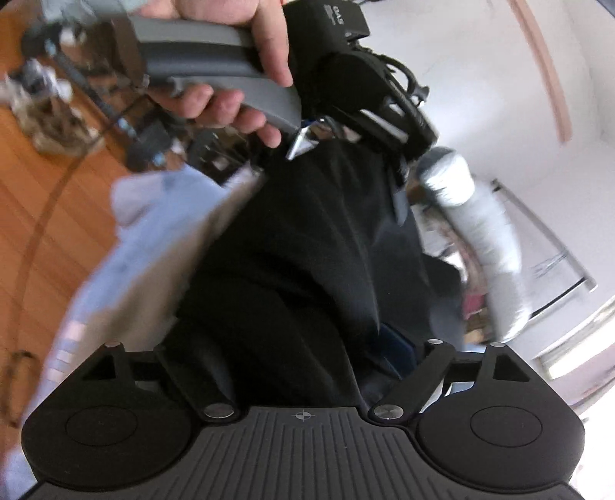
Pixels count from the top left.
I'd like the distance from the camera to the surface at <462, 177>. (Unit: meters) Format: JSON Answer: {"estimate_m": 0.943}
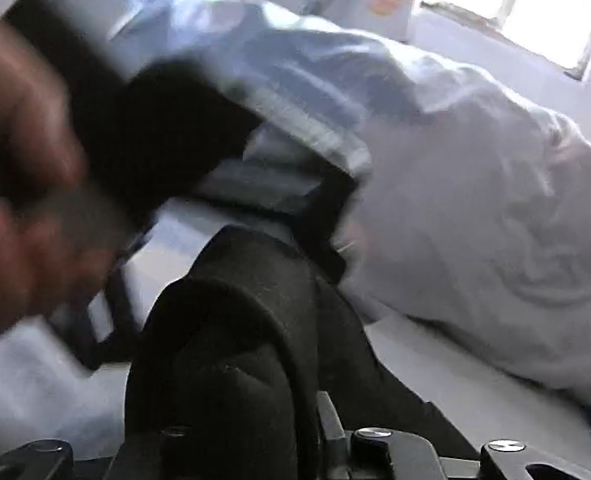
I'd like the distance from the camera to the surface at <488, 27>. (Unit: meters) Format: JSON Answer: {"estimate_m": 1.330}
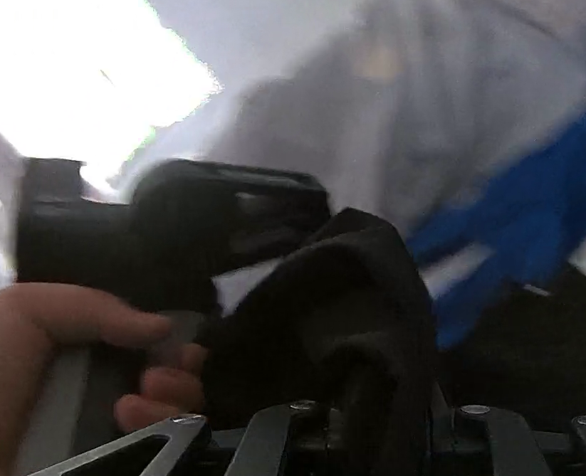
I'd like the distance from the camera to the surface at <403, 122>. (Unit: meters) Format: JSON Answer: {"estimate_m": 0.688}
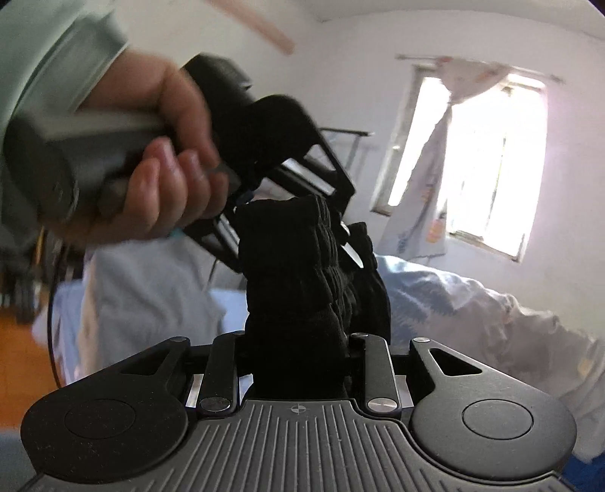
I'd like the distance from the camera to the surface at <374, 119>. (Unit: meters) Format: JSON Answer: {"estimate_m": 1.681}
